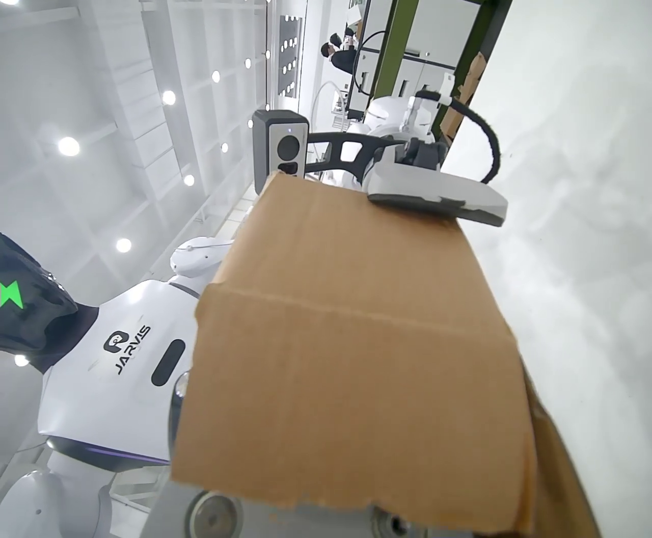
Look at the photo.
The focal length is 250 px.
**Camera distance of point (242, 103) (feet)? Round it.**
about 17 feet

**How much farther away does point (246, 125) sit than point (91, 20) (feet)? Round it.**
about 10 feet

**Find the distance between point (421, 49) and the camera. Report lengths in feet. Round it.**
about 3 feet

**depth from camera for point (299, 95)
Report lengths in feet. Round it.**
about 19 feet

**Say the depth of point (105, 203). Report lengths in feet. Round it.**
about 11 feet

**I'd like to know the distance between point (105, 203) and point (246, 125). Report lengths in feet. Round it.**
about 11 feet

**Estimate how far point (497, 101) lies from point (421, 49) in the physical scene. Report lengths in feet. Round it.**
about 3 feet

